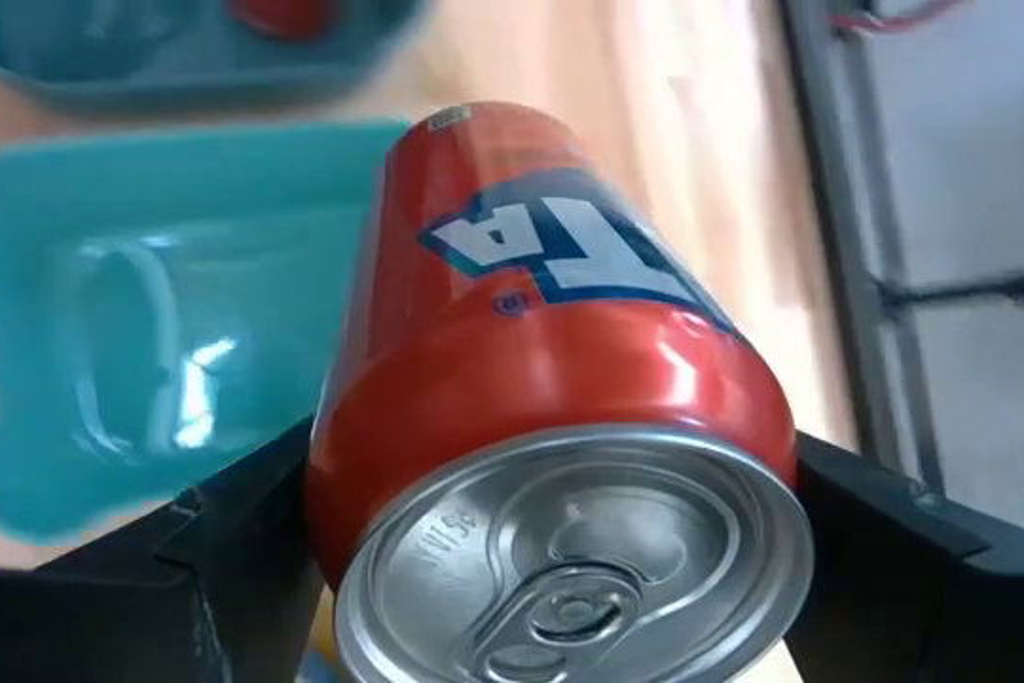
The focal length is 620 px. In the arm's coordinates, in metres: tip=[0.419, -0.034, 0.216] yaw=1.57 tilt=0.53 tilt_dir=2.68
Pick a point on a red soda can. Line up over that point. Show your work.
Red soda can: at (537, 473)
Going straight down, the gripper lands at: (552, 446)
Gap right in the image ≈ -0.018 m
Gap up in the image ≈ 0.000 m
Image right, in the arm's axes = (cos(yaw), sin(yaw)) = (cos(1.57), sin(1.57)) = (0.001, 1.000)
Image up, in the arm's axes = (-sin(yaw), cos(yaw)) = (-1.000, 0.001)
Move = gap right · image right + gap up · image up = -0.018 · (0.001, 1.000) + 0.000 · (-1.000, 0.001) = (0.000, -0.018) m
New position = tip + move = (0.419, -0.034) + (0.000, -0.018) = (0.419, -0.052) m
Distance to move = √(0.000² + (-0.018)²) = 0.018 m
Lined up already (within 0.02 m)? 0.018 < 0.02, so yes
